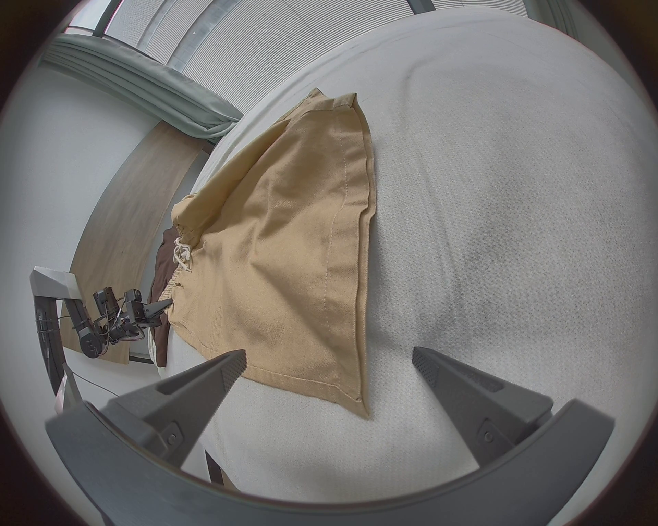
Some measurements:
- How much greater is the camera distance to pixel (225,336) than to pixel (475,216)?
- 10 cm
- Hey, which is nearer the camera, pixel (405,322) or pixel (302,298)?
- Pixel (405,322)
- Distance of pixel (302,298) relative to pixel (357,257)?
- 5 cm
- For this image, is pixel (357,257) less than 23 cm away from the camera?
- Yes
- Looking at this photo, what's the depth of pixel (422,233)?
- 9 cm
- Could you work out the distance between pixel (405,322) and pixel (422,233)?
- 5 cm
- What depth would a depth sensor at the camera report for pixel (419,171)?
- 10 cm
